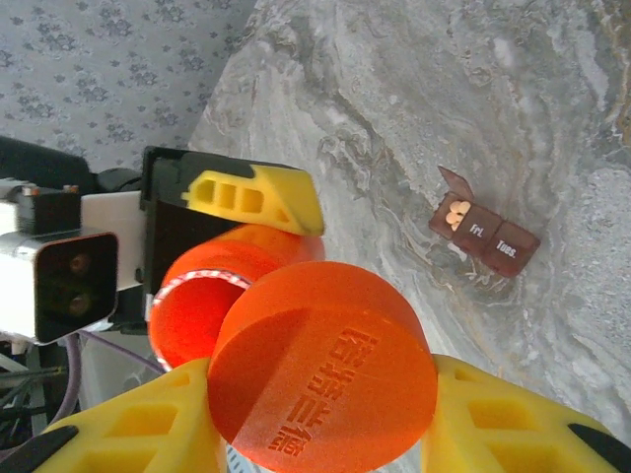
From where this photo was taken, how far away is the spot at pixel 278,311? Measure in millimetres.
72 millimetres
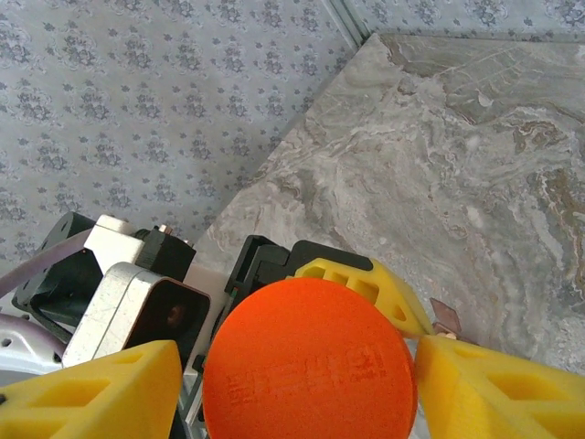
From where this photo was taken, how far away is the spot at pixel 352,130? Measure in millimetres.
621 millimetres
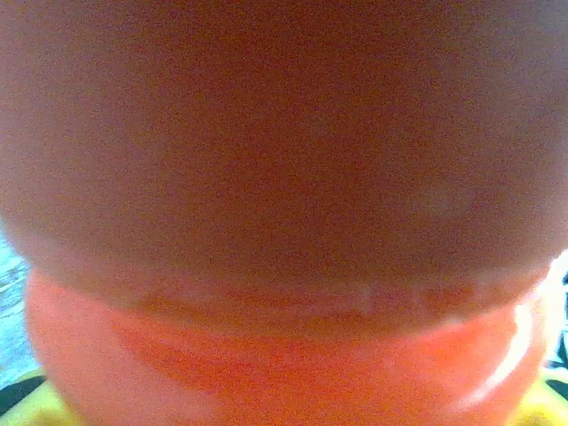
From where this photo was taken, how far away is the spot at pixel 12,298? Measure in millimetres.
297 millimetres
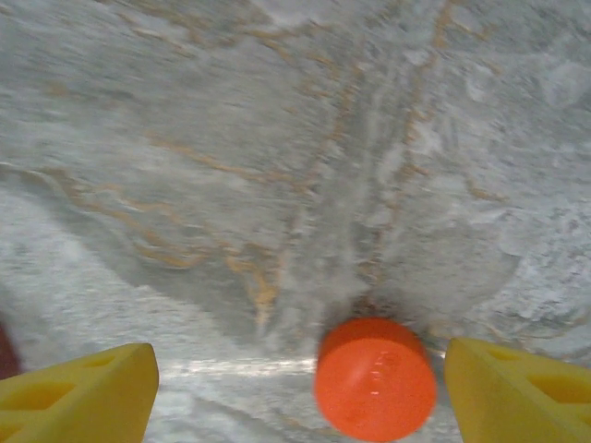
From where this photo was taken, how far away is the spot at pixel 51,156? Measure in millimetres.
165 millimetres
